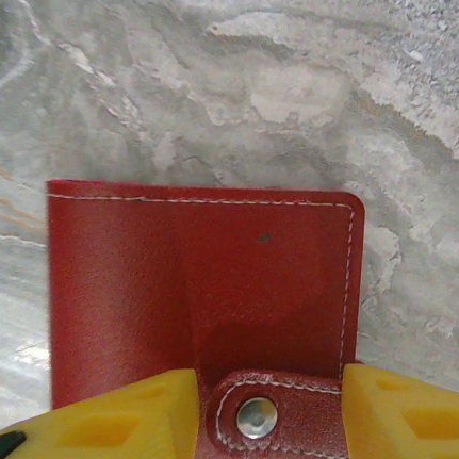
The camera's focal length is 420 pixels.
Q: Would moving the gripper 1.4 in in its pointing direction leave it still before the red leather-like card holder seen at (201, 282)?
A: no
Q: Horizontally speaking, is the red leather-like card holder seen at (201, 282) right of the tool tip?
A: no
